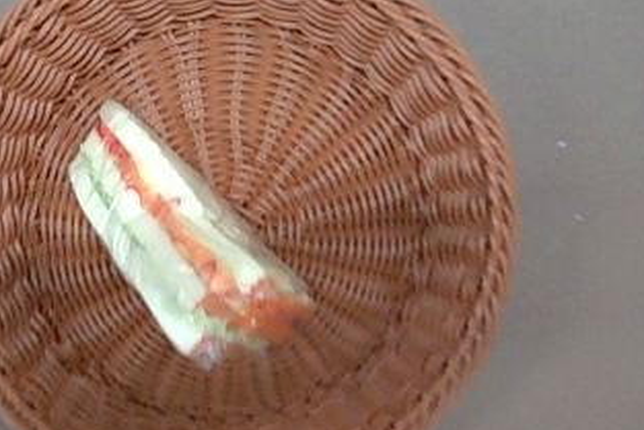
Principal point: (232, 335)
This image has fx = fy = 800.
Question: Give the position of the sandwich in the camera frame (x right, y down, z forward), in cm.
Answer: (-2.1, -4.1, 34.4)

